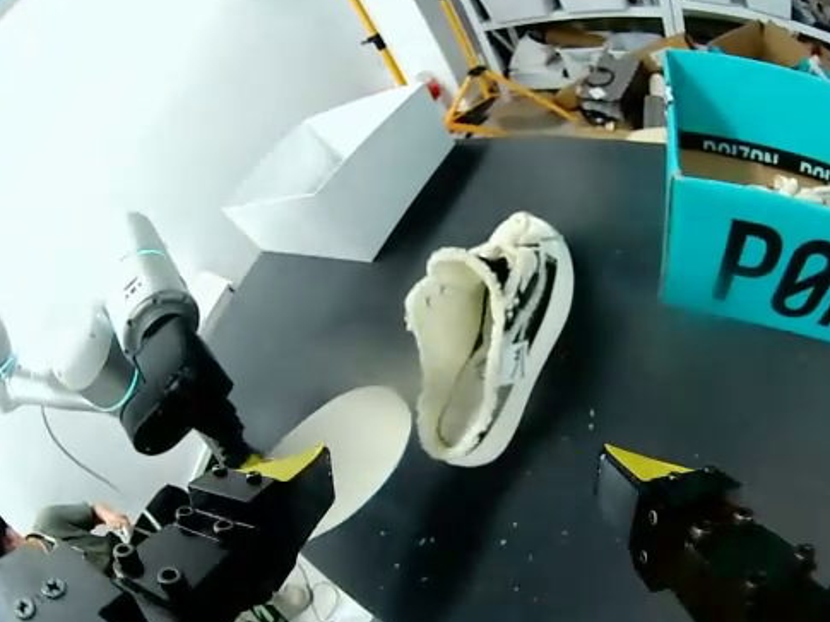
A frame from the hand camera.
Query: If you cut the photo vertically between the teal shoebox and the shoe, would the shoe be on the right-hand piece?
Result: no
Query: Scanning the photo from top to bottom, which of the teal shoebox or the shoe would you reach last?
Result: the shoe
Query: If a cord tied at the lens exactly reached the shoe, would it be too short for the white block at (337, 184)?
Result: yes
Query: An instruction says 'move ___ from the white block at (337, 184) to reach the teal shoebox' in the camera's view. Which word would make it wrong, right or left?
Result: left
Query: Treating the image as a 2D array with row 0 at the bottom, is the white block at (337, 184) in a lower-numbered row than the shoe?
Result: no
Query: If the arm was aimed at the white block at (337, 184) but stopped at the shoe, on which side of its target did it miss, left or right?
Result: right
